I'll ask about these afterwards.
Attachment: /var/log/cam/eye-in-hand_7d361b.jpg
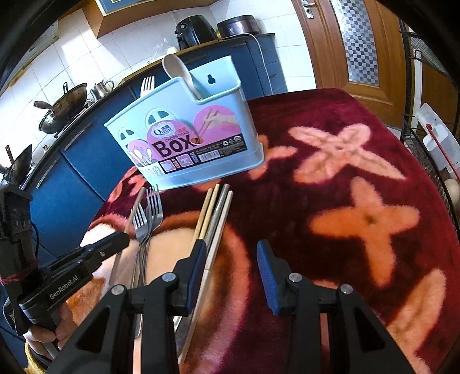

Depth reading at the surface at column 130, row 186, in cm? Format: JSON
{"estimate_cm": 33.0}

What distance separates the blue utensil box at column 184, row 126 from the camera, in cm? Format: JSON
{"estimate_cm": 18.5}

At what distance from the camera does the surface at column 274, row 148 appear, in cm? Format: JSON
{"estimate_cm": 23.7}

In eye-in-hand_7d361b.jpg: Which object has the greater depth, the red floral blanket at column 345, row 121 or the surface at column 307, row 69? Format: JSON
{"estimate": "surface at column 307, row 69"}

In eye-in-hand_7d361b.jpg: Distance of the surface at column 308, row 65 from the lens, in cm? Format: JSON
{"estimate_cm": 101.4}

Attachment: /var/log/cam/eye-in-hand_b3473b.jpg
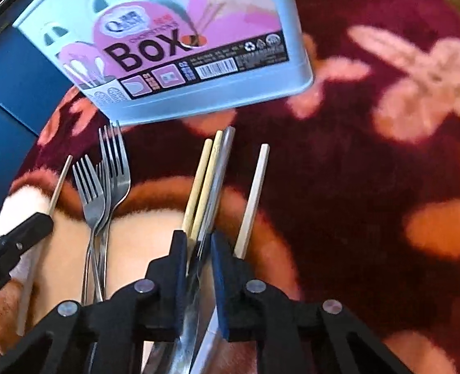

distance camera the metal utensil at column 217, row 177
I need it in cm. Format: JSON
{"estimate_cm": 14.0}

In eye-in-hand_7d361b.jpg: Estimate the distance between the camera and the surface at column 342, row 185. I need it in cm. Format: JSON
{"estimate_cm": 15.3}

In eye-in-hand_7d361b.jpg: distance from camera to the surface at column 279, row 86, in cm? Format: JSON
{"estimate_cm": 123.3}

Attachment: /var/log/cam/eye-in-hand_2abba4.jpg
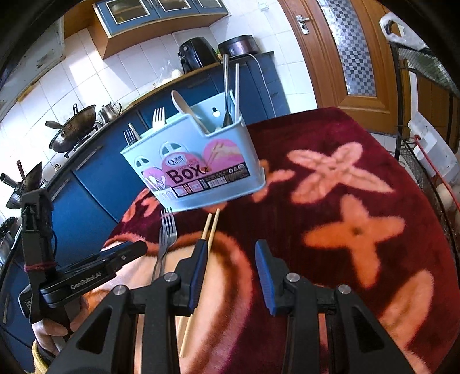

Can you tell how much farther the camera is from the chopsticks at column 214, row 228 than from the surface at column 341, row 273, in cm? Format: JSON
{"estimate_cm": 9.9}

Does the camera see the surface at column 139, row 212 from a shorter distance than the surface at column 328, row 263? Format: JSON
{"estimate": false}

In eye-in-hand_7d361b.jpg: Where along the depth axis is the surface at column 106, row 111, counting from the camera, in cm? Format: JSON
{"estimate_cm": 50.4}

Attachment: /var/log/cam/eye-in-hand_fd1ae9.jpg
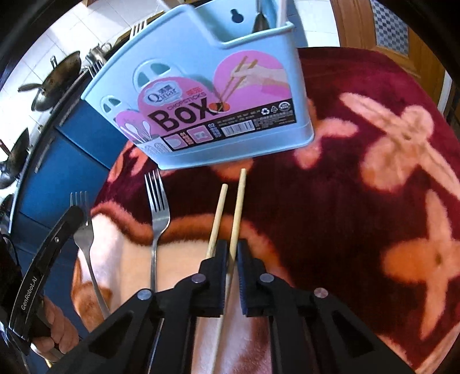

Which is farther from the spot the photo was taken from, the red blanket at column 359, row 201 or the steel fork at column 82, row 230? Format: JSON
{"estimate": "steel fork"}

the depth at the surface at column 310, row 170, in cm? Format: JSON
{"estimate_cm": 12.9}

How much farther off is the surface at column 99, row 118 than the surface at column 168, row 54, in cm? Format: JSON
{"estimate_cm": 36.8}

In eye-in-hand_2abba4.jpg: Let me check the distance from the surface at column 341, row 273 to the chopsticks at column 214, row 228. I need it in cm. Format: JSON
{"estimate_cm": 15.5}

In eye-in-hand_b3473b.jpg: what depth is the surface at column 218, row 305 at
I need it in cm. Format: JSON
{"estimate_cm": 7.7}

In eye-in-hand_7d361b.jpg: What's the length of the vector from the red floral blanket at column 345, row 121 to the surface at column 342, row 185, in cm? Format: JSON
{"estimate_cm": 15.8}

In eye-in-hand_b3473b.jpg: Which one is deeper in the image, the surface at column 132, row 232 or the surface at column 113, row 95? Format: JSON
{"estimate": "surface at column 113, row 95"}

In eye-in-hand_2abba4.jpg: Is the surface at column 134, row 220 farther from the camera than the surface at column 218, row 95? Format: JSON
{"estimate": true}

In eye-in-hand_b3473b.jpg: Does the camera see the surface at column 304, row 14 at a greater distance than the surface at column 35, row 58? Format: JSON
{"estimate": false}

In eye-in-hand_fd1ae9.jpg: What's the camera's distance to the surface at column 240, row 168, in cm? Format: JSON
{"estimate_cm": 15.7}

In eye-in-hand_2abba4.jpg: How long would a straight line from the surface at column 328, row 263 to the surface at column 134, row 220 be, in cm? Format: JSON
{"estimate_cm": 36.3}

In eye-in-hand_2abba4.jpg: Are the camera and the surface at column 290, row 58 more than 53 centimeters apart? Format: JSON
{"estimate": true}

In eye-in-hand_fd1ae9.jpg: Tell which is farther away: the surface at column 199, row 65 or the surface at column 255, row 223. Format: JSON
{"estimate": "surface at column 255, row 223"}

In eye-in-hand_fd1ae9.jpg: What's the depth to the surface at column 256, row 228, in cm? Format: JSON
{"estimate_cm": 12.2}

